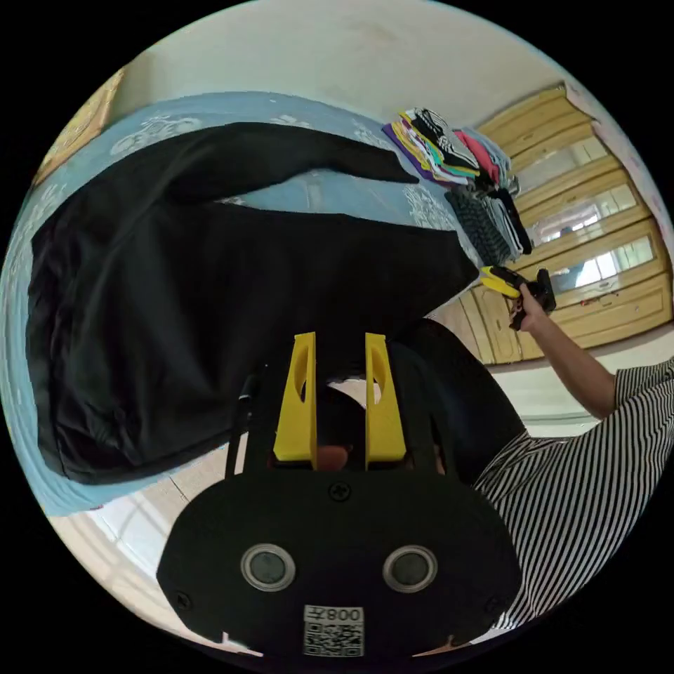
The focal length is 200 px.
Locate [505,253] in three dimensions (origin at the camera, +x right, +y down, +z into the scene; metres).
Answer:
(0.766, -0.410, 0.664)

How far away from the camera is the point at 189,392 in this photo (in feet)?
0.52

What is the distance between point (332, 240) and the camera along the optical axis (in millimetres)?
271

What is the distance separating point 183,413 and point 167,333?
0.08m

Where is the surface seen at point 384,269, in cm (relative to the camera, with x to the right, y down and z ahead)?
(7.4, -12.1, 31.0)

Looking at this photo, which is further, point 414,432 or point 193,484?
point 193,484

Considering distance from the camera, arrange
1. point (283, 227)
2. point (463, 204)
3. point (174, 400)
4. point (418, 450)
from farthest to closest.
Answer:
point (463, 204), point (283, 227), point (174, 400), point (418, 450)

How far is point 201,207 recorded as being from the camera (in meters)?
0.18

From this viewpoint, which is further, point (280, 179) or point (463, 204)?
point (463, 204)

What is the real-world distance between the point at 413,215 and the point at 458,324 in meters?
1.29

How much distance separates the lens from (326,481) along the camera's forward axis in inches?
1.93

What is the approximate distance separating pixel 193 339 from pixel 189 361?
23mm

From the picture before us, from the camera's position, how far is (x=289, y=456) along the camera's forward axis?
61 millimetres

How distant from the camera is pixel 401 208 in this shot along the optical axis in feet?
1.34

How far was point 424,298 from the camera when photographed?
0.34 metres

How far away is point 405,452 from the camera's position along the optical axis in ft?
0.21

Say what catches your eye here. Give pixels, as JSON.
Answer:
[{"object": "striped sleeve", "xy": [618, 422]}]

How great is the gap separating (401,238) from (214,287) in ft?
1.13
